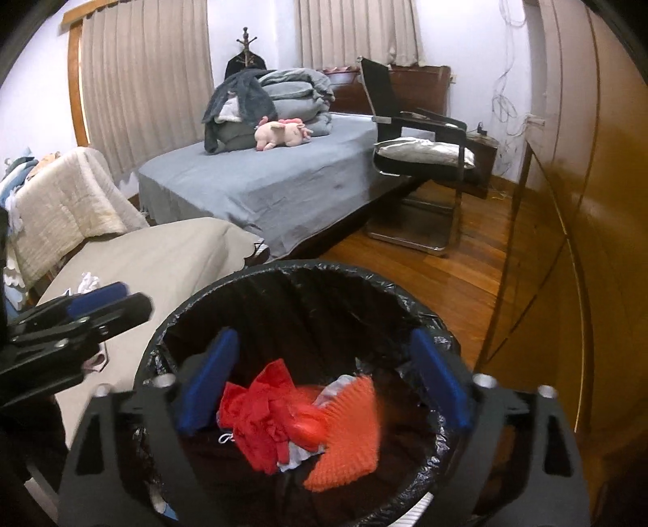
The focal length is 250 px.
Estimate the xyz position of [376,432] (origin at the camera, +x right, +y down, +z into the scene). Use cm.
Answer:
(5.3, 17.2, 21.2)

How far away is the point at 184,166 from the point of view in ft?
3.976

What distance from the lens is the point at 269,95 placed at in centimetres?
122.0

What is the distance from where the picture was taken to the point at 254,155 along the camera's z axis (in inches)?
43.63

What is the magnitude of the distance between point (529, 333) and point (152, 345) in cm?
60.7

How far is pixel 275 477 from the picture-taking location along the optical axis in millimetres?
246

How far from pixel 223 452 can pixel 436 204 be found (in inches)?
66.83

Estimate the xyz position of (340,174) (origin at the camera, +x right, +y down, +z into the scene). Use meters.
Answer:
(0.068, -0.412, 1.064)

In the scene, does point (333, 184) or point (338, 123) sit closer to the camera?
point (333, 184)

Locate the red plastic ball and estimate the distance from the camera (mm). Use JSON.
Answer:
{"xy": [309, 424], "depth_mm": 256}

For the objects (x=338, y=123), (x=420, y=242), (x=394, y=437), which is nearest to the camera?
(x=394, y=437)

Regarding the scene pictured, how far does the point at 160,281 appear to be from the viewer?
13.85 inches

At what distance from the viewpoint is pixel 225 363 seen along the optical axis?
0.097 metres

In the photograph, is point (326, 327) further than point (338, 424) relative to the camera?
Yes

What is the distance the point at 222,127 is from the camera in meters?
1.287

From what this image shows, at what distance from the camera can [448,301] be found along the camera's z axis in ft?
3.013

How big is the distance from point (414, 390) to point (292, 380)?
19.5cm

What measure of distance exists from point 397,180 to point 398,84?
4.026 ft
